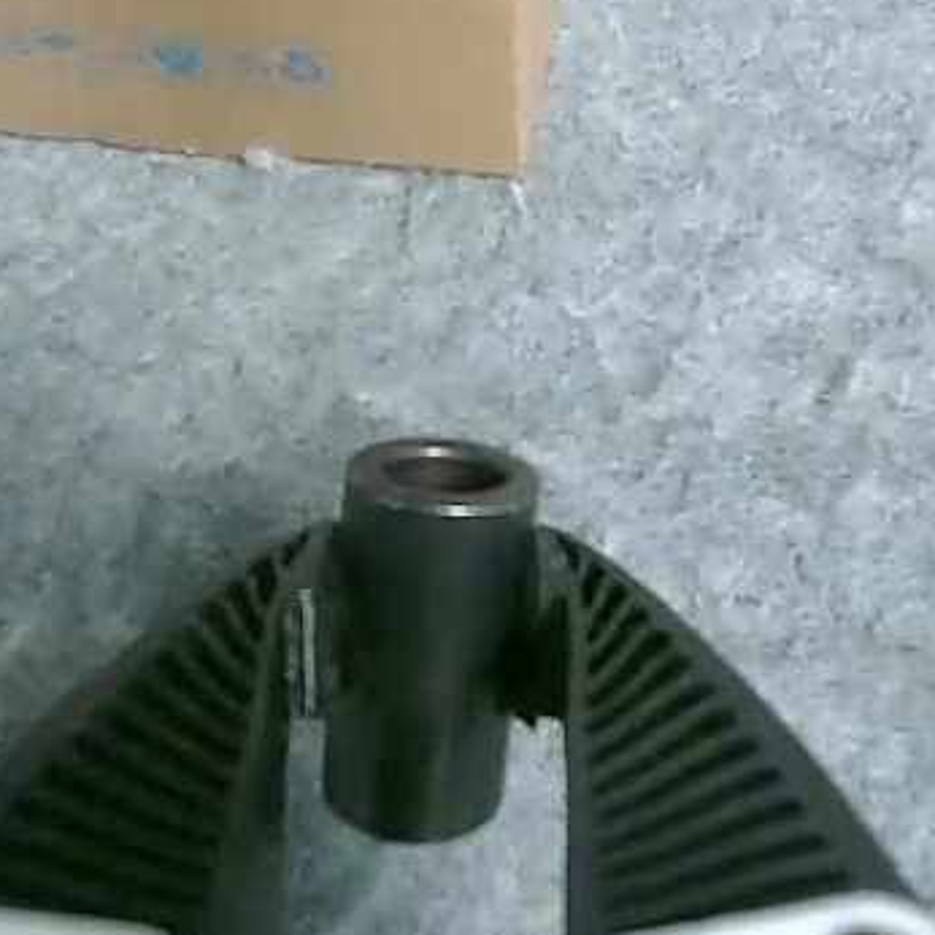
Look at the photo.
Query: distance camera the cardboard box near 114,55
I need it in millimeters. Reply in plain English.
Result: The range from the camera to the cardboard box near 114,55 is 215 mm.
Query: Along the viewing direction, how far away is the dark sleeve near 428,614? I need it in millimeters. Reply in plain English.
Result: Looking through the camera, the dark sleeve near 428,614 is about 118 mm away.
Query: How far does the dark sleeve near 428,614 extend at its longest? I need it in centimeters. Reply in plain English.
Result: At full length, the dark sleeve near 428,614 measures close to 4.1 cm.
